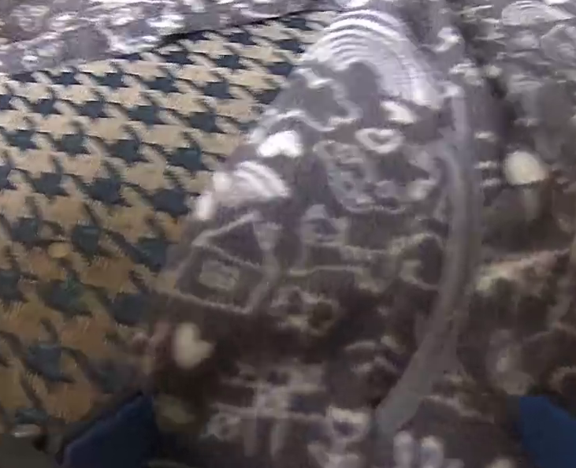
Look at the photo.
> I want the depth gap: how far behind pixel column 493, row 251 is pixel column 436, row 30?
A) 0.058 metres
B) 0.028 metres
A
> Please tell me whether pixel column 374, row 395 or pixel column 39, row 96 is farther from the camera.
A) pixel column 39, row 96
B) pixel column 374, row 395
A
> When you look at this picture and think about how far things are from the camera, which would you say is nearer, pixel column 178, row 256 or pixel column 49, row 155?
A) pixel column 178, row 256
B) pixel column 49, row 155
A
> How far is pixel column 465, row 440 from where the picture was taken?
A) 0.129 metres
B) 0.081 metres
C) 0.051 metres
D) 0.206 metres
A
